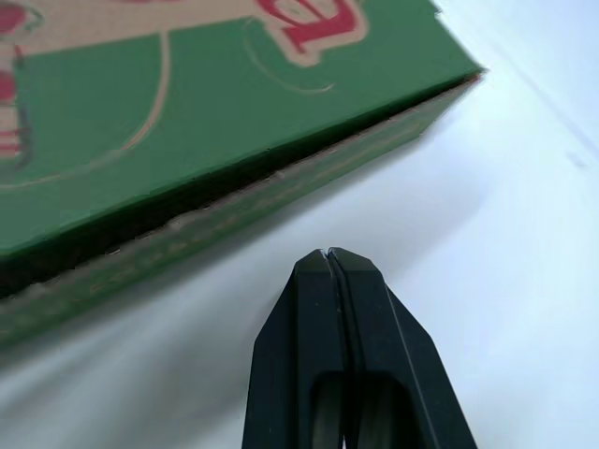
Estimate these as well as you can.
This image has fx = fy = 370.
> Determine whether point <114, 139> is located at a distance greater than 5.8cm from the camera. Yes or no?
yes
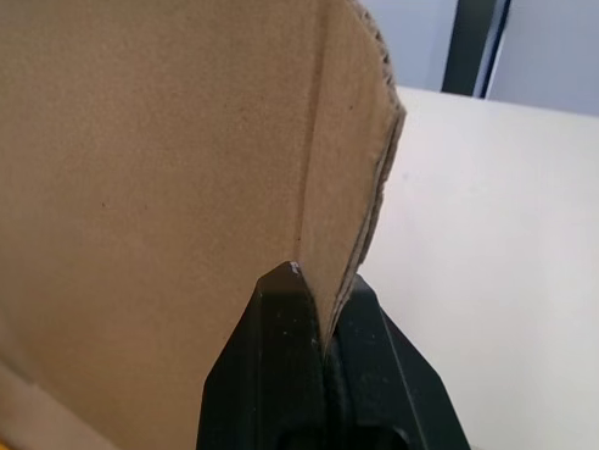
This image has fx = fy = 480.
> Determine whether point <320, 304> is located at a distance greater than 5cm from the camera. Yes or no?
yes
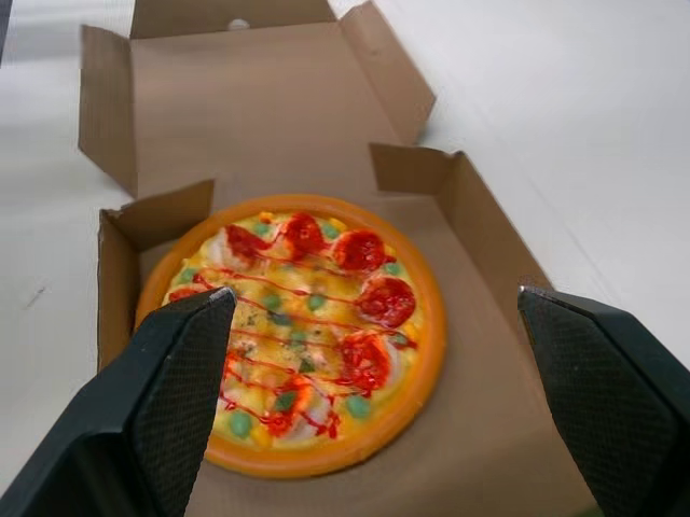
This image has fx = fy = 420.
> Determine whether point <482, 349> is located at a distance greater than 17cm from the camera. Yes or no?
yes
